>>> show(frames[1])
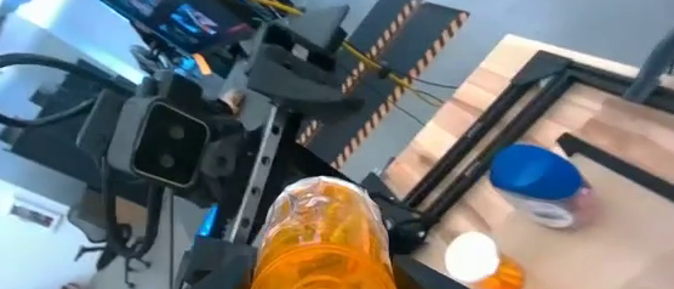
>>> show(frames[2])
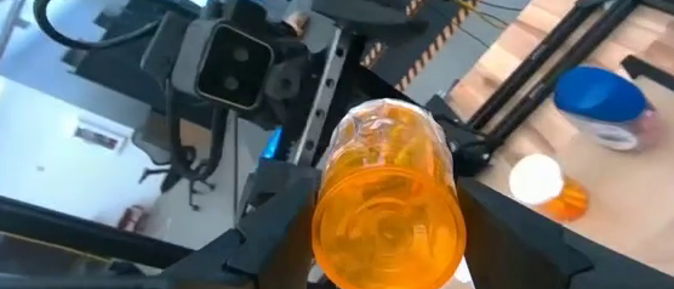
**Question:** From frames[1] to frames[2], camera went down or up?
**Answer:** down

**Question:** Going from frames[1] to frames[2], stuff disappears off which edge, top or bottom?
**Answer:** top

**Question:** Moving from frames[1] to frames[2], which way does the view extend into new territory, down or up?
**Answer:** down

